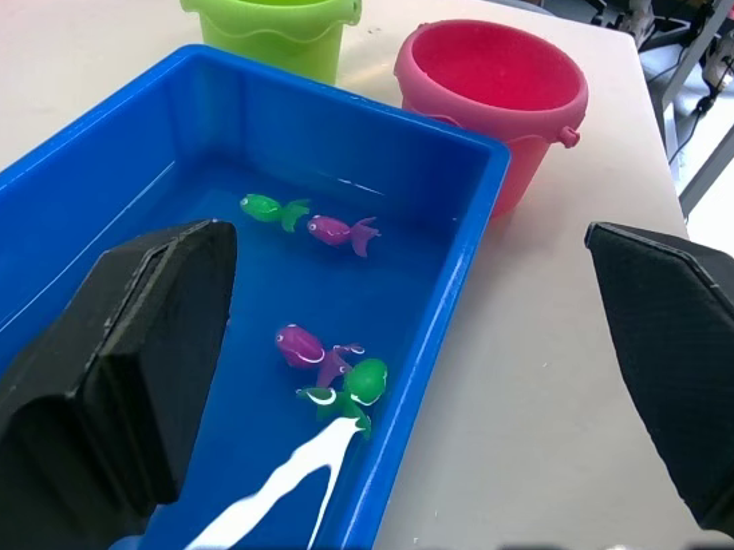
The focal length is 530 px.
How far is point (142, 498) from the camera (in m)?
0.067
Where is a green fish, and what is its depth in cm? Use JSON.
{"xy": [356, 387], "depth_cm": 24.2}
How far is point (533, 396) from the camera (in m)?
0.274
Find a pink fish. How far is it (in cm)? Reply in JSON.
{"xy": [343, 232], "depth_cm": 29.7}
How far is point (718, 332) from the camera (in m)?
0.065
